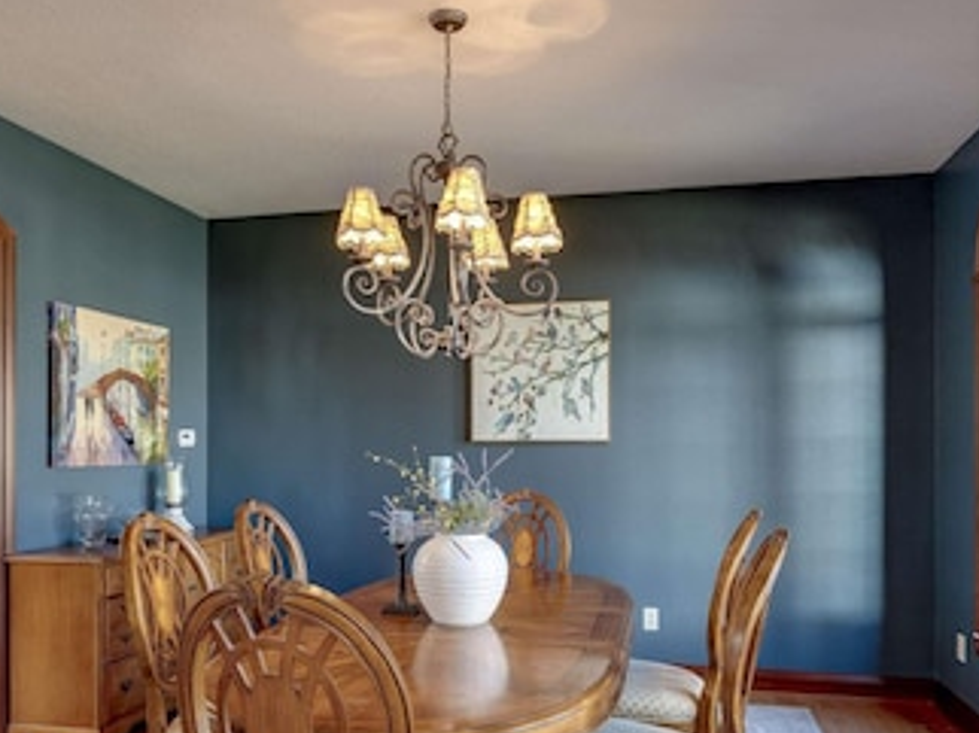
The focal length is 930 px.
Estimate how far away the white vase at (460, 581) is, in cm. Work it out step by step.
Edge pixels: (411, 578), (508, 578)
Real size ≈ 27.2 cm
Size in the image = 508 − 411 = 97 px
Depth = focal length × real size / size in the image = 930 × 27.2 / 97 = 260.8 cm
